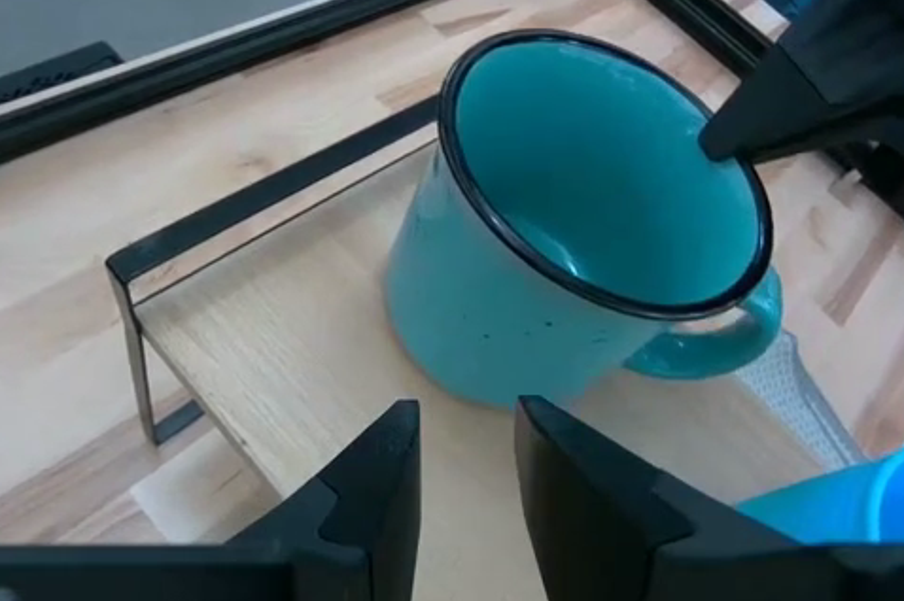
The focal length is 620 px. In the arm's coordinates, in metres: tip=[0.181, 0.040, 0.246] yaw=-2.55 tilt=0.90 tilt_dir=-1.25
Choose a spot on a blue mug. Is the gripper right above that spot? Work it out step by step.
Blue mug: at (585, 237)
Where the gripper would land: (277, 581)
Offset right in the picture ≈ 0.086 m
Offset up in the picture ≈ 0.111 m
Picture right, in the arm's axes = (cos(yaw), sin(yaw)) = (cos(-2.55), sin(-2.55)) = (-0.830, -0.558)
Picture up, in the arm's axes = (-sin(yaw), cos(yaw)) = (0.558, -0.830)
Move = offset right · picture right + offset up · picture up = 0.086 · (-0.830, -0.558) + 0.111 · (0.558, -0.830) = (-0.009, -0.140) m
New position = tip + move = (0.181, 0.040) + (-0.009, -0.140) = (0.172, -0.100) m
Distance to move = √((-0.009)² + (-0.140)²) = 0.140 m
Lined up (within 0.02 m)? 0.140 ≥ 0.02, so no
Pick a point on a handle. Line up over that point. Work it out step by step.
Handle: at (681, 356)
Where the gripper would land: (277, 581)
Offset right in the picture ≈ 0.119 m
Offset up in the picture ≈ 0.062 m
Picture right, in the arm's axes = (cos(yaw), sin(yaw)) = (cos(-2.55), sin(-2.55)) = (-0.830, -0.558)
Picture up, in the arm's axes = (-sin(yaw), cos(yaw)) = (0.558, -0.830)
Move = offset right · picture right + offset up · picture up = 0.119 · (-0.830, -0.558) + 0.062 · (0.558, -0.830) = (-0.064, -0.118) m
New position = tip + move = (0.181, 0.040) + (-0.064, -0.118) = (0.117, -0.078) m
Distance to move = √((-0.064)² + (-0.118)²) = 0.134 m
Lined up to begin with (within 0.02 m)? 0.134 ≥ 0.02, so no
